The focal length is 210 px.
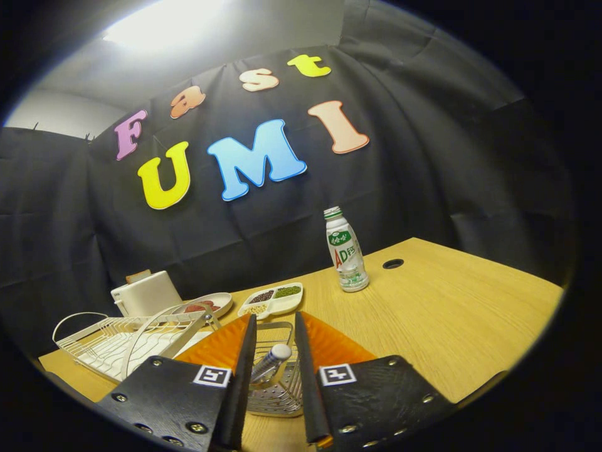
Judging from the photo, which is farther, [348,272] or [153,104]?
[153,104]

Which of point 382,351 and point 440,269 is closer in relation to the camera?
point 382,351

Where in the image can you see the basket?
[276, 392]

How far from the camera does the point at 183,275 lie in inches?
28.62

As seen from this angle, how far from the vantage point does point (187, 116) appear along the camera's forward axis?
0.73 meters

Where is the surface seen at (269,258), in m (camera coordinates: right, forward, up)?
(-0.112, 0.722, -0.135)

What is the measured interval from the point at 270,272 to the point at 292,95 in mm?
849

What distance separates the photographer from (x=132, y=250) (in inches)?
28.19

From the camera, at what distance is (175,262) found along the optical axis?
2.384 feet

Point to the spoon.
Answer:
[269, 364]

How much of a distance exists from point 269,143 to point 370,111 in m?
0.46

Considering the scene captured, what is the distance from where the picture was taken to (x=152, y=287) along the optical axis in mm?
465

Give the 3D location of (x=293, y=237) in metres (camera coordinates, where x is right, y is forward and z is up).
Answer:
(-0.025, 0.719, -0.046)

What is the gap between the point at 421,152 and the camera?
2.142 ft

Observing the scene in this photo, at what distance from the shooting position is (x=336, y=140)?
71.1cm

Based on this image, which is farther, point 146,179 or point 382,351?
point 146,179

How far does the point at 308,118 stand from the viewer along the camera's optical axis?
71.6 cm

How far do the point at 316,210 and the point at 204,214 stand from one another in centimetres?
42.2

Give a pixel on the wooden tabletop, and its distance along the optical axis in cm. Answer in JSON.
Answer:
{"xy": [436, 302], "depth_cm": 23.3}

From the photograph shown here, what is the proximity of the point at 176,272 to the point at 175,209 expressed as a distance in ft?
0.99
